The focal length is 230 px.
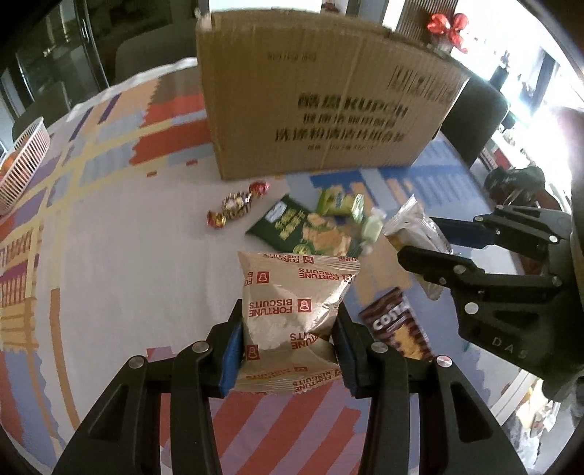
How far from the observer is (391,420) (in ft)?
0.136

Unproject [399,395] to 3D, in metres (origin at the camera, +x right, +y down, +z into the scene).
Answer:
(0.032, 0.043, 0.050)

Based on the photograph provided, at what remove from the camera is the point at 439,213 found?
0.224m

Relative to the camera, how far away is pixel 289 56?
0.102 metres

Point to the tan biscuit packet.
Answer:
(292, 311)

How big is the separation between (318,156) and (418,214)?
112mm

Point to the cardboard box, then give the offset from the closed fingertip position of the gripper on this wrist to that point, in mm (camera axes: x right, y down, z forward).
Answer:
(321, 99), offset (24, -146, 9)

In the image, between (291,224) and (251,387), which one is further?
(291,224)

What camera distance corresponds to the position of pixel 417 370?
6.4 centimetres

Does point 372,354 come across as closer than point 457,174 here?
Yes

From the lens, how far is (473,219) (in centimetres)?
11.9

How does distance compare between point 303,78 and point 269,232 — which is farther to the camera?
point 269,232

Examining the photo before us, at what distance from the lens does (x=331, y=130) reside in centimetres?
17.2

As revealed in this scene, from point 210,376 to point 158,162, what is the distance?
249mm

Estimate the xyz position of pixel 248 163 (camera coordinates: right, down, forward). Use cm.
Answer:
(-3.7, -7.7, 19.2)

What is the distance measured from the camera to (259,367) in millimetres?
86

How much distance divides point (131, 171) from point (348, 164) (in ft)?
0.839

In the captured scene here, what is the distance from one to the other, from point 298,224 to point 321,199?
0.142 feet

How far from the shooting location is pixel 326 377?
97 mm
